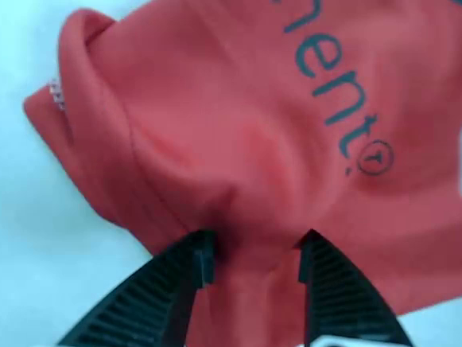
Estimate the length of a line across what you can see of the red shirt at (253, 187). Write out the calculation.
Actual size ~ 13.7 cm
Edge pixels: (78, 187), (460, 187)
Apparent size = 460 - 78 = 382 px
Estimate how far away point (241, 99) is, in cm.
11.5
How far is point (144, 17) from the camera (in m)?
0.106
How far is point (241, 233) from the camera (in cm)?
12.7
